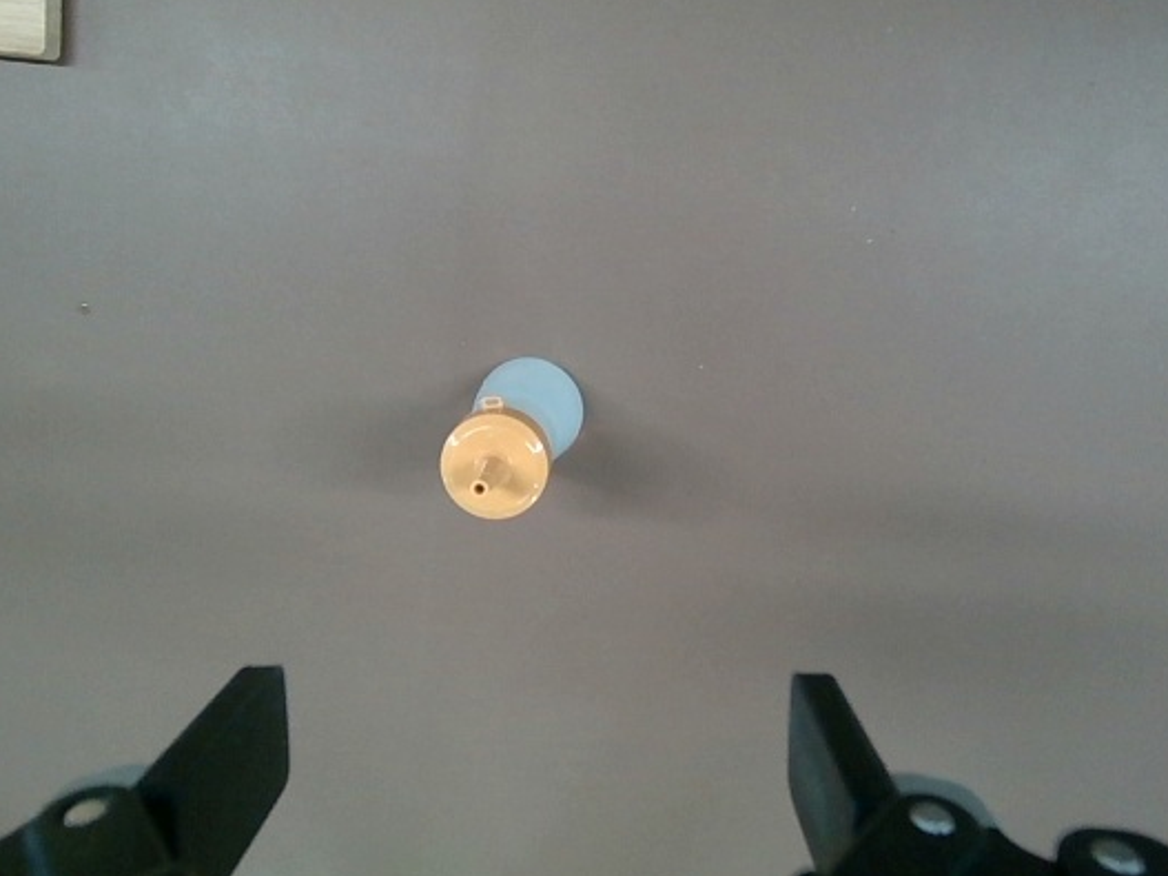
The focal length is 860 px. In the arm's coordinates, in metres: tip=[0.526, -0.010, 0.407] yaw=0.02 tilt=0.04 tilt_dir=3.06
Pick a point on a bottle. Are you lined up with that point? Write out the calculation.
Bottle: at (510, 444)
Going straight down, the gripper lands at: (601, 398)
Offset right in the picture ≈ -0.039 m
Offset up in the picture ≈ 0.000 m
Picture right, in the arm's axes = (cos(yaw), sin(yaw)) = (cos(0.02), sin(0.02)) = (1.000, 0.020)
Picture up, in the arm's axes = (-sin(yaw), cos(yaw)) = (-0.020, 1.000)
Move = offset right * picture right + offset up * picture up = -0.039 * (1.000, 0.020) + 0.000 * (-0.020, 1.000) = (-0.039, -0.001) m
New position = tip + move = (0.526, -0.010) + (-0.039, -0.001) = (0.487, -0.011) m
Length of the move = sqrt((-0.039)^2 + (-0.001)^2) = 0.039 m
Lined up (within 0.02 m)? 0.039 >= 0.02, so no
